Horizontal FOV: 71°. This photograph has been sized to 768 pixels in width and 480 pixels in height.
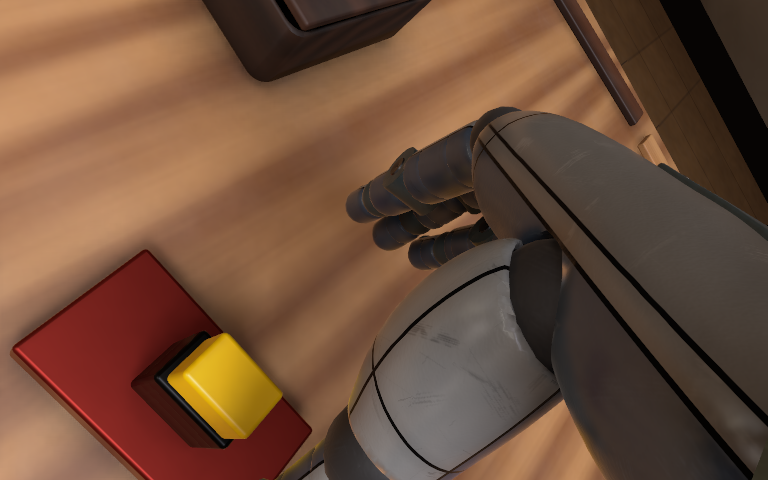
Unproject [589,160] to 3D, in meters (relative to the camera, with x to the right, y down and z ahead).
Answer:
(0.035, -0.013, 0.091)

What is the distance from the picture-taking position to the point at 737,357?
0.056 metres

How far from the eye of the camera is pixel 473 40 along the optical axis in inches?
17.33

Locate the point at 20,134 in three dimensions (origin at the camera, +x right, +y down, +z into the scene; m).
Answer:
(-0.151, -0.044, 0.225)

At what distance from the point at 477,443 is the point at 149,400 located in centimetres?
15.6

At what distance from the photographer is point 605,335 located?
6.7 centimetres

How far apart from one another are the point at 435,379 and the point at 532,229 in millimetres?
29

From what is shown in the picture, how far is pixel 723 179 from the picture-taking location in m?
2.718

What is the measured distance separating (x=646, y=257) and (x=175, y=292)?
0.200 meters

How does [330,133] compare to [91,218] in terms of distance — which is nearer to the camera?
[91,218]

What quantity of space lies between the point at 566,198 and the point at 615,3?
9.411 ft

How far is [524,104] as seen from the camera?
0.459m

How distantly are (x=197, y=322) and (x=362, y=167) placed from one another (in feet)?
0.477

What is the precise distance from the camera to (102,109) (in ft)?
0.814

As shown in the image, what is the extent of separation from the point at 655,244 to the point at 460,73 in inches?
14.64

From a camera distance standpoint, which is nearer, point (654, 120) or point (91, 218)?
point (91, 218)

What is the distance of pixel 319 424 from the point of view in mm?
269

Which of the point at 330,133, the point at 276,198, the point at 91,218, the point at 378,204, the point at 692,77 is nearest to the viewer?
the point at 378,204

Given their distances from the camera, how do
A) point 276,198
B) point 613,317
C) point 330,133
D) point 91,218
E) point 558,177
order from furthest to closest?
point 330,133 → point 276,198 → point 91,218 → point 558,177 → point 613,317

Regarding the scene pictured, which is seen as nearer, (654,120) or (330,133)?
(330,133)

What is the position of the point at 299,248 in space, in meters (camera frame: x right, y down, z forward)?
(-0.045, 0.005, 0.290)

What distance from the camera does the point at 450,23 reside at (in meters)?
0.428

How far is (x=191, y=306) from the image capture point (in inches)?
9.04
